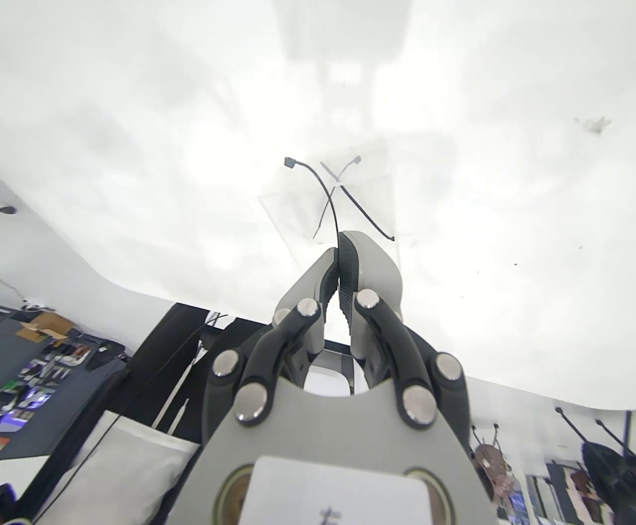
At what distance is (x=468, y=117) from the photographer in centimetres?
13.5

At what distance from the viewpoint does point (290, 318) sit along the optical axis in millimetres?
77

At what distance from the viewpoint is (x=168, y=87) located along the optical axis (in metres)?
0.15

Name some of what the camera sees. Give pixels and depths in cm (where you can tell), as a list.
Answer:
- desk (150, 124): 17.2 cm
- black zip tie (313, 174)
- clear sheet (289, 213)

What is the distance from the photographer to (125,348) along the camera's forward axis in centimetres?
340.5

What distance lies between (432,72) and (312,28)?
0.07 m

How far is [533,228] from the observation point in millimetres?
180

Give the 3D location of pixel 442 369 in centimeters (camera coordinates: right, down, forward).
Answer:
(3.1, 3.7, 6.5)

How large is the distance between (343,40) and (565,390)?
1.991ft

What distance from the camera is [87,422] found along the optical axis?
54.5 cm

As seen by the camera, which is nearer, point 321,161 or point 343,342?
point 321,161

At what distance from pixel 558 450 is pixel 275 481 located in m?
5.24

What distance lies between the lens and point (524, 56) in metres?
0.11

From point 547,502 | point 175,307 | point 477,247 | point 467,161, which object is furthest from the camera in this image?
point 547,502

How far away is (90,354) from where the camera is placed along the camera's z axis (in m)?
3.09

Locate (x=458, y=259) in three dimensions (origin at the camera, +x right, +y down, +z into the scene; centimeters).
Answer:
(12.0, 1.4, 21.7)

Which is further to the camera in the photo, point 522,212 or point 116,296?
point 116,296

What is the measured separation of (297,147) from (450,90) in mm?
104
